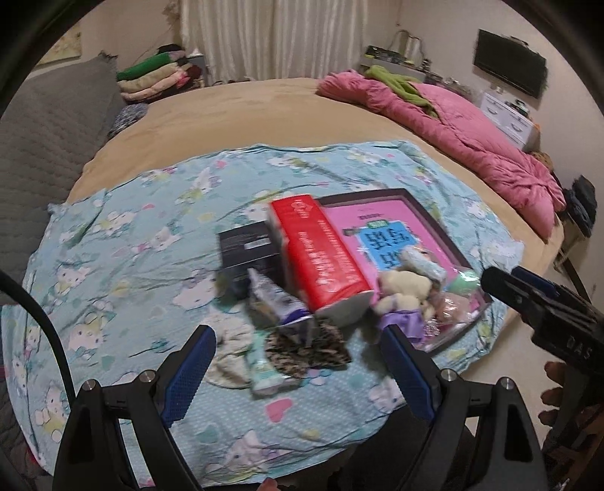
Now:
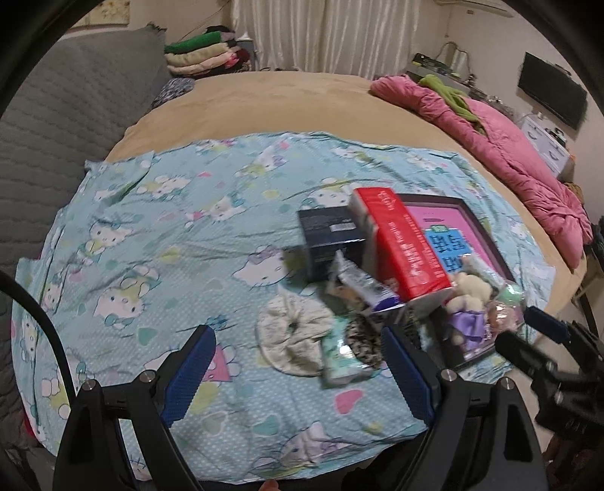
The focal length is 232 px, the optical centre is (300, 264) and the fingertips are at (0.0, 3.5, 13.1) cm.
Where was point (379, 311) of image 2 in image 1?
[288, 324]
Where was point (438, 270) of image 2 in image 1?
[352, 274]
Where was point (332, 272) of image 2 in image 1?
[250, 289]
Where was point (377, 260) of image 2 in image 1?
[291, 271]
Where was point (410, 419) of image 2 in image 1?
[352, 424]
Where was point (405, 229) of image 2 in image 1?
[319, 236]
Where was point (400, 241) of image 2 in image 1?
[310, 250]
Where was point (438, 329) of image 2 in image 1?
[373, 332]
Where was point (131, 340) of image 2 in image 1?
[96, 367]
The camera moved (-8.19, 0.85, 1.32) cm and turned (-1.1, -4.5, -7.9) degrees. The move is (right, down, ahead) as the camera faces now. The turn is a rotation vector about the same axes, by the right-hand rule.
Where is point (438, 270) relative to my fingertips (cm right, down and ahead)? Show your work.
Match in image 1: (352, 274)
Lens distortion: too large to triangulate
Estimated depth ≈ 23.0 cm
Right of the camera ≈ 15.7 cm
Down from the camera ≈ 0.7 cm
Offset = (right, down, depth) - fingertips = (15.7, 0.7, 23.0) - (0.0, 3.5, 13.1) = (15.7, -2.8, 9.9) cm
Would the fingertips close on that exact spot? no
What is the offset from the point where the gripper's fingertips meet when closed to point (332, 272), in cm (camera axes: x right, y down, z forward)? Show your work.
Match in image 1: (250, 289)
Lens distortion: small
With the camera's turn undone = (250, 289) rotated by (1.1, 4.5, 7.9) degrees = (266, 278)
Disparity in x = 266 - 332 = -66 px
Pixels from centre = 266 - 300 = -34 px
Depth = (focal length * move right - pixels from centre * move ahead) / disparity = (232 * (-8.19) - (-34) * 1.32) / (-66) = (-1900.08 - (-44.88)) / (-66) = -1855.2 / (-66) = 28.1 cm
Right of the camera = (x - centre x) * depth / focal length = (332 - 300) * 28.1 / 232 = 3.9 cm
Down from the camera = (y - centre y) * depth / focal length = (272 - 264) * 28.1 / 232 = 1.0 cm
Offset = (right, down, depth) - fingertips = (3.9, 1.0, 28.1) - (0.0, 3.5, 13.1) = (3.9, -2.5, 15.0) cm
Would the fingertips close on that exact spot? no
